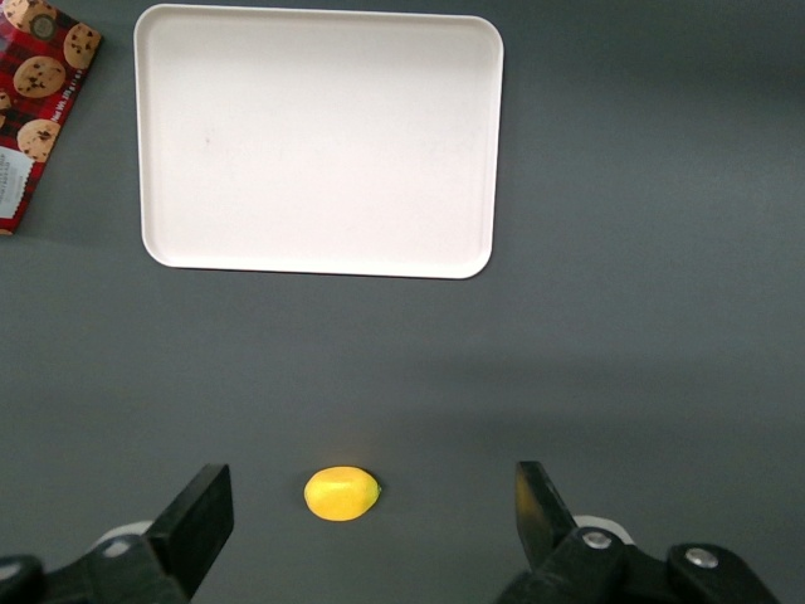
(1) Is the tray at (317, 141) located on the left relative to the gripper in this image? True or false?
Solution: True.
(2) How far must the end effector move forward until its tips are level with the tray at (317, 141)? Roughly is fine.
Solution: 38 centimetres.
